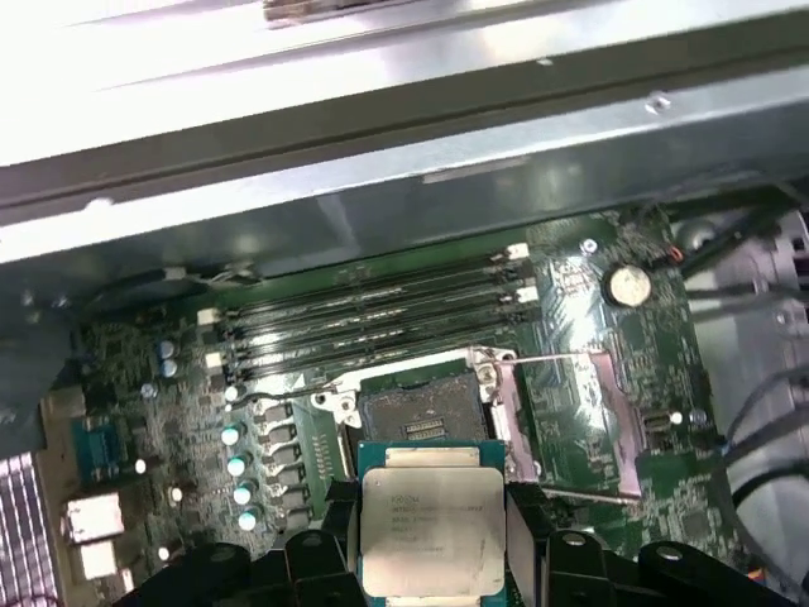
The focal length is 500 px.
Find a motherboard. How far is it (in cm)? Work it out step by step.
Pixel: (540, 338)
Edge pixels: (83, 485), (705, 379)
Size in pixels = sqrt((705 - 83)^2 + (485 - 379)^2) = 631 px
True size: about 30.6 cm
Distance = focal length * true size / size in pixels = 500 * 30.6 / 631 = 24.2 cm
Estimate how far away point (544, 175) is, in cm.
16.5
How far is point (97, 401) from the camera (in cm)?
23.5
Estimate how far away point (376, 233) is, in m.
0.20
